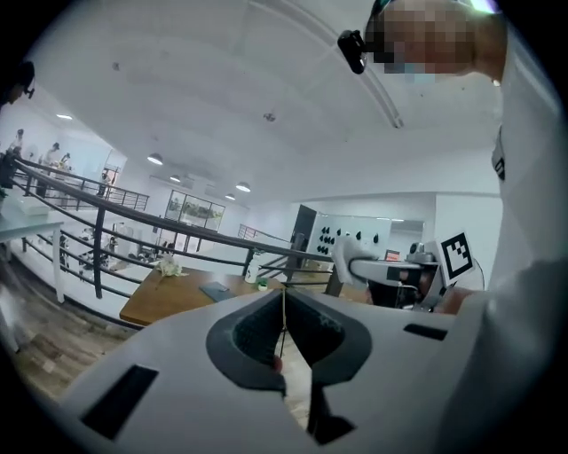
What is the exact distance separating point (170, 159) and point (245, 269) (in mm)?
6042

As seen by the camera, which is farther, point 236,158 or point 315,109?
point 236,158

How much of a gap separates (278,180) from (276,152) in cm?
95.5

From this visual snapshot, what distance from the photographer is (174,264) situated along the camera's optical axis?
698 mm

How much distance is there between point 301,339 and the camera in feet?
0.26

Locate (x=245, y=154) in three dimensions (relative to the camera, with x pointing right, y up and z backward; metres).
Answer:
(-1.230, 2.305, -3.981)

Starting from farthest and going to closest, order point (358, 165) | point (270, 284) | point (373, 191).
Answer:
point (358, 165)
point (373, 191)
point (270, 284)

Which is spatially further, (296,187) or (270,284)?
(296,187)

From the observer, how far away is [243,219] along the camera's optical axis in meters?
5.54

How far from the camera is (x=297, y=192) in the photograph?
3605mm

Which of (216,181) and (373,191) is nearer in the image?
(373,191)

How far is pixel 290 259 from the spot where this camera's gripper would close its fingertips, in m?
3.42

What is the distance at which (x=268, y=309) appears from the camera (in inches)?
3.29

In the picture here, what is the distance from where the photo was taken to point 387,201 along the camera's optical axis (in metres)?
3.41

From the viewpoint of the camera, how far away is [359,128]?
7.293 ft

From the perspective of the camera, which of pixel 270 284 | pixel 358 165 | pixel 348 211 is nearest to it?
pixel 270 284

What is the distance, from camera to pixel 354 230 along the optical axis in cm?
414.3

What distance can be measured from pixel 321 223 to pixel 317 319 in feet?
17.67

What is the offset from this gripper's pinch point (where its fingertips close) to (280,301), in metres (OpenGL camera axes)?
(-0.011, -0.007, 0.013)

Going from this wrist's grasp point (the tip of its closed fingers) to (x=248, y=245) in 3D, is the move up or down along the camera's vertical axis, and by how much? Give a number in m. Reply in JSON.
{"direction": "down", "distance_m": 0.128}

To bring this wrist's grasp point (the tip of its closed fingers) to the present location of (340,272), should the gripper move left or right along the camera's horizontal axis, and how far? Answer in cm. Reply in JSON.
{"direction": "right", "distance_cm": 8.9}

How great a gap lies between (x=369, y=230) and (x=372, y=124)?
9.586 feet

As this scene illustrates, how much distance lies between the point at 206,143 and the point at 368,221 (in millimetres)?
5747

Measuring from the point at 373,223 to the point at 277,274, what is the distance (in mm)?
3239

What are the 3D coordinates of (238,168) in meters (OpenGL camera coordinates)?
(-1.691, 2.169, -4.686)

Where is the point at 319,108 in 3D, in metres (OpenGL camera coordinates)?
(0.710, 2.279, -2.075)

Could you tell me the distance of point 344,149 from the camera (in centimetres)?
265.5
